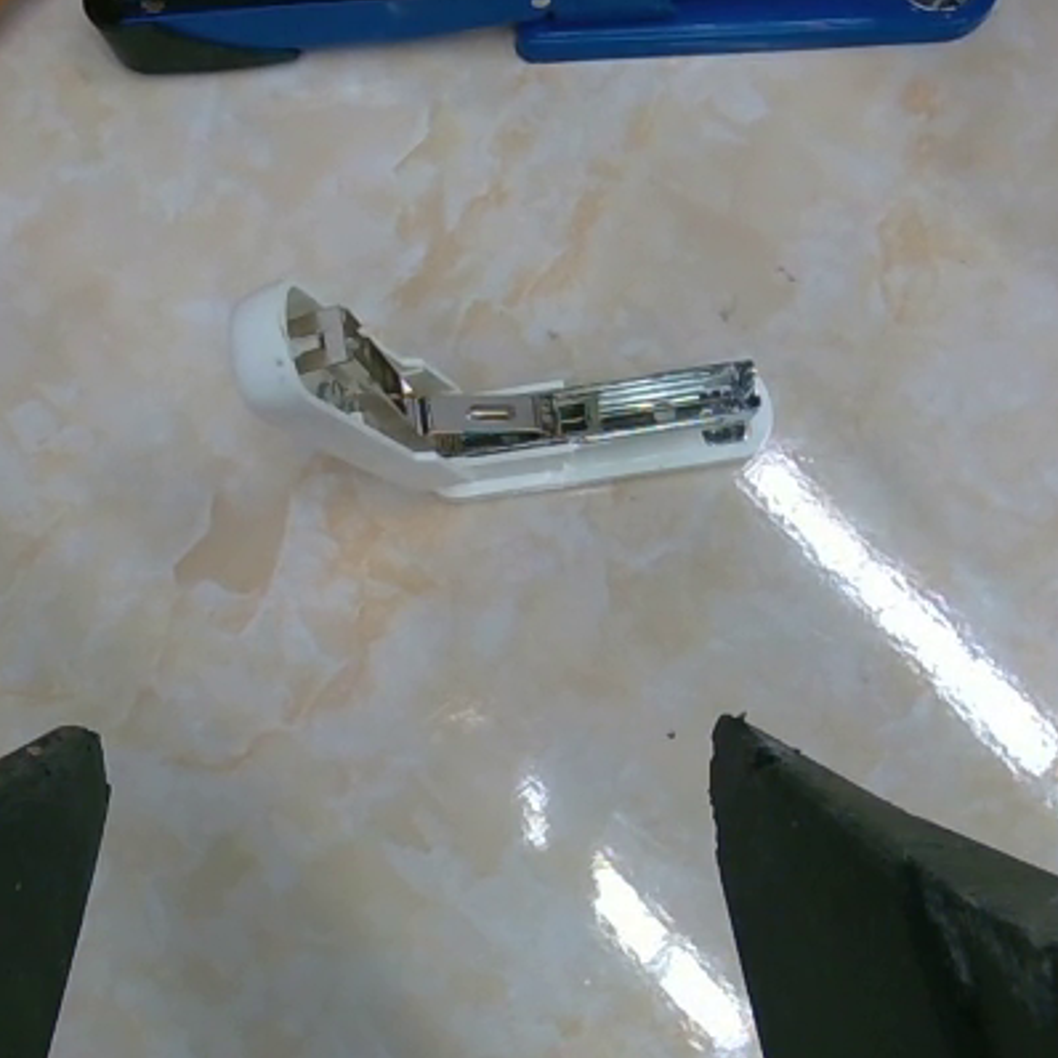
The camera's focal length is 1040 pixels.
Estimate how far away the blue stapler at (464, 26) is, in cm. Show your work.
Physical span ≈ 27.8 cm
Edges: (99, 26), (974, 26)
Span in pixels = 974 − 99 = 875 px
Distance = focal length × physical span / span in pixels = 1040 × 27.8 / 875 = 33.0 cm
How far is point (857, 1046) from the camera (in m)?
0.10
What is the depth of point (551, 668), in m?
0.31
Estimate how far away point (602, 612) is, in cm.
31.5
